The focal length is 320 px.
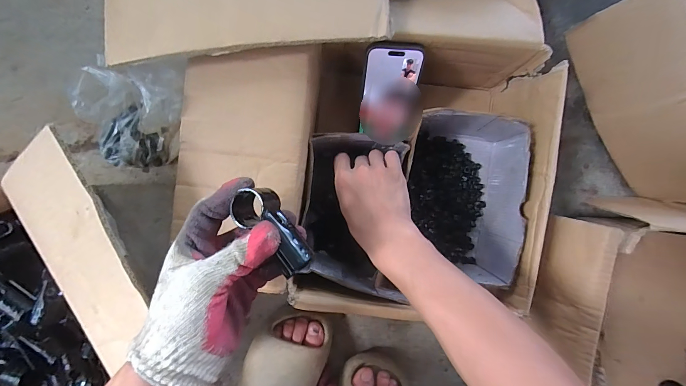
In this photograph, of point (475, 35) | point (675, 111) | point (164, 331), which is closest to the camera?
point (164, 331)

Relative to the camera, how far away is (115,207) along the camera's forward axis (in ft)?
1.585

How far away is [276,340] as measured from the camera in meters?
0.452

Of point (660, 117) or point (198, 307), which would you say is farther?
point (660, 117)

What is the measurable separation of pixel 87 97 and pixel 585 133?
2.345 ft

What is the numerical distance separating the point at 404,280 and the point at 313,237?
0.652 feet

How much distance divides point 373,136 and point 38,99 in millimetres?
512

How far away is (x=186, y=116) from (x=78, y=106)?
5.67 inches

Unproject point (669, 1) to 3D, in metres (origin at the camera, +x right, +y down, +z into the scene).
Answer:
(0.405, -0.238, 0.393)

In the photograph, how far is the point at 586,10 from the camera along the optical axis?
0.514 metres

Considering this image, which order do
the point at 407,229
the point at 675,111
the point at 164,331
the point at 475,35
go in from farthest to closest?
the point at 675,111 > the point at 475,35 > the point at 407,229 > the point at 164,331

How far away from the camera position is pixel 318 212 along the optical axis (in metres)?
0.481

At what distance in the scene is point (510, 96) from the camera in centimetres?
45.7

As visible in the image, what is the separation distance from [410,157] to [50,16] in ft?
1.844

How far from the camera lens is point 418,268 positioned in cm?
30.4

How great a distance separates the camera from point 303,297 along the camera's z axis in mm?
359

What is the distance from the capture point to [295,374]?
426 millimetres

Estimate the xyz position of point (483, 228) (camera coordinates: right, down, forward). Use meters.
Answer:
(0.214, 0.054, 0.480)

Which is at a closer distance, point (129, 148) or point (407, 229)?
point (407, 229)

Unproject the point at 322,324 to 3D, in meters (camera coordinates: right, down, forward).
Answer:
(-0.031, 0.196, 0.471)

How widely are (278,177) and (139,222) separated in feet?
0.900

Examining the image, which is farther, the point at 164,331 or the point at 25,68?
the point at 25,68

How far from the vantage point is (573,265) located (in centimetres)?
40.2
